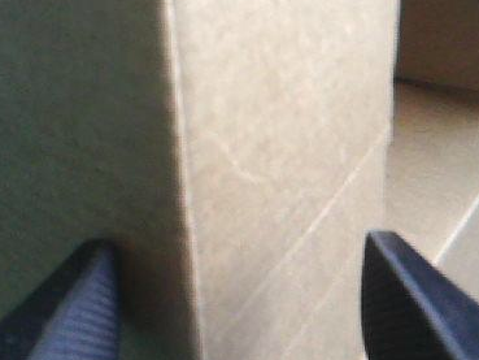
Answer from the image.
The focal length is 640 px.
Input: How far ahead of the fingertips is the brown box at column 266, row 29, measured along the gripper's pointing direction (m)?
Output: 0.012 m.
